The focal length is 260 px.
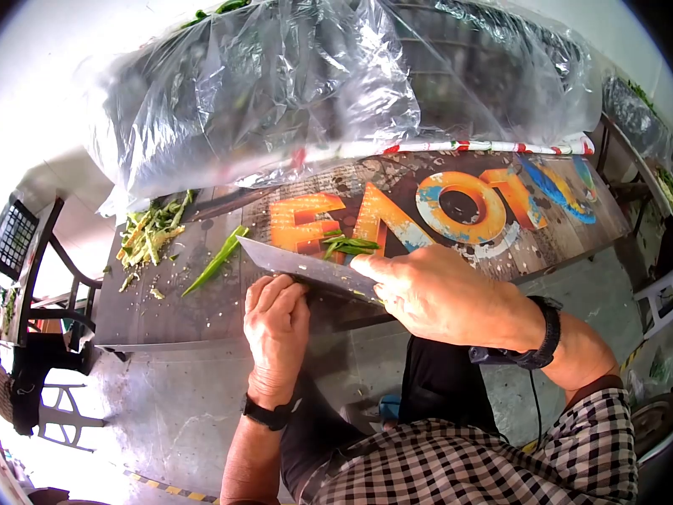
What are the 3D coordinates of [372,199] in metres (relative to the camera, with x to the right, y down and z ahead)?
(0.053, -0.079, 0.379)

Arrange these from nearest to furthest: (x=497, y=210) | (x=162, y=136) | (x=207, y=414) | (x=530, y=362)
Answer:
(x=530, y=362)
(x=162, y=136)
(x=497, y=210)
(x=207, y=414)

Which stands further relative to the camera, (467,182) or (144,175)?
(467,182)

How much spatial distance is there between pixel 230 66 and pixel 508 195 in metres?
0.456

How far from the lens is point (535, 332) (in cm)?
14.7

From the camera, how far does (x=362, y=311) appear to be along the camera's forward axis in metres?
0.303

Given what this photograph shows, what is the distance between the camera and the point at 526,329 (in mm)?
148

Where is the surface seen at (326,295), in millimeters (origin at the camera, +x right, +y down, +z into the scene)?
(-12, 52, 310)

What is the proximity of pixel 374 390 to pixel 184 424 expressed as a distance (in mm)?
878

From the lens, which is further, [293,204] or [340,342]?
[340,342]

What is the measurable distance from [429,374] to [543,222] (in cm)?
35.8

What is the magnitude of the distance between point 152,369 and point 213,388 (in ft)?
1.360

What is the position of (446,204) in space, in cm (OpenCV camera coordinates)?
(16.7, -7.4, 36.4)

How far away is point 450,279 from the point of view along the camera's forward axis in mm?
171

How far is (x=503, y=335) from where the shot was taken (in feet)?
0.501

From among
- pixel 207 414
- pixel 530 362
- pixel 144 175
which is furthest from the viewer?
pixel 207 414

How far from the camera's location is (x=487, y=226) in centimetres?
33.9

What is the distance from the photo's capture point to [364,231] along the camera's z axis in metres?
0.353

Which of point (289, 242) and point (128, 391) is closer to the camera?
point (289, 242)

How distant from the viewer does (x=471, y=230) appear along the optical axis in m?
0.340

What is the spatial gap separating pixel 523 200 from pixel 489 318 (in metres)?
0.328

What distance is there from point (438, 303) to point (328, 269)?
112mm

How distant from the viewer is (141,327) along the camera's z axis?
308 millimetres
